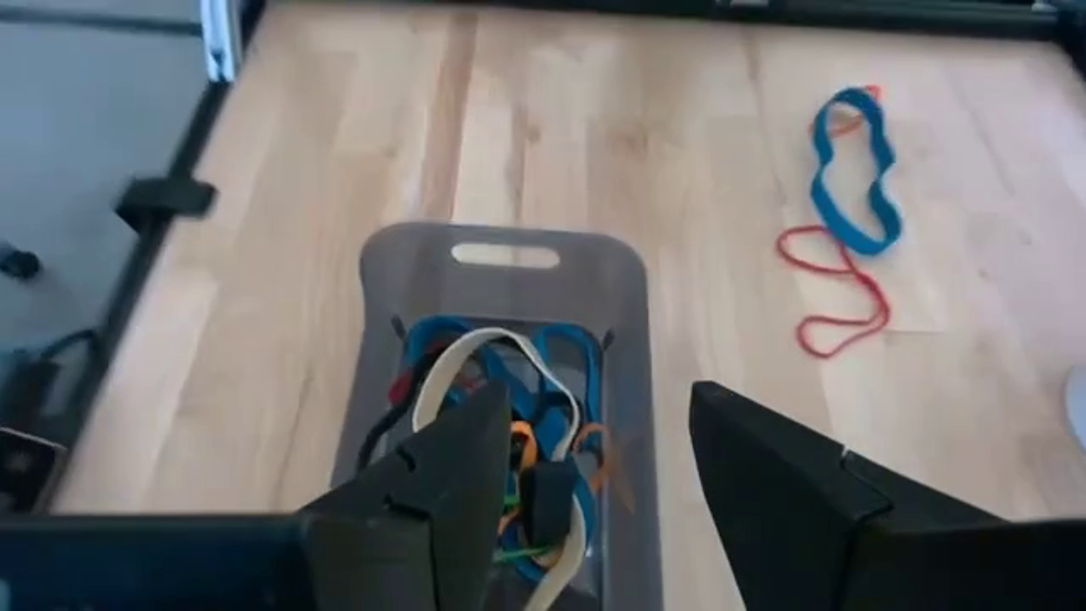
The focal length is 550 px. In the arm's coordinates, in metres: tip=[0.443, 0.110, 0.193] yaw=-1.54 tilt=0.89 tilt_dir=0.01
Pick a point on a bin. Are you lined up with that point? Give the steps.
Bin: at (506, 279)
Where the gripper would land, going straight down: (561, 529)
Gap right in the picture ~ -0.029 m
Gap up in the picture ~ 0.128 m
Picture right, in the arm's axes = (cos(yaw), sin(yaw)) = (cos(-1.54), sin(-1.54)) = (0.031, -1.000)
Picture up, in the arm's axes = (-sin(yaw), cos(yaw)) = (1.000, 0.031)
Move = gap right * picture right + gap up * picture up = -0.029 * (0.031, -1.000) + 0.128 * (1.000, 0.031) = (0.127, 0.033) m
Goal = tip + move = (0.443, 0.110) + (0.127, 0.033) = (0.570, 0.143) m
Distance to move = sqrt(0.127**2 + 0.033**2) = 0.131 m
Lined up (within 0.02 m)? 0.131 >= 0.02, so no
